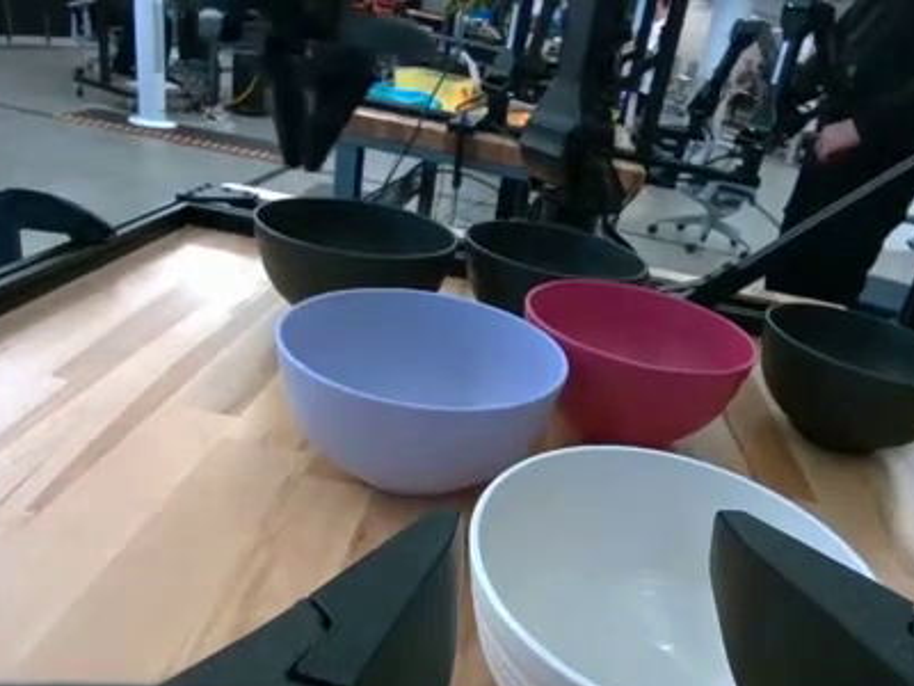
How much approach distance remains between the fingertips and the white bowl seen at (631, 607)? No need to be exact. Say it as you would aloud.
Eighteen centimetres

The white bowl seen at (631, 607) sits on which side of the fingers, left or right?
Right

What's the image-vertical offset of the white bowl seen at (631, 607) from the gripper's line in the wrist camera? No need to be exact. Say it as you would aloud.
Thirteen centimetres down

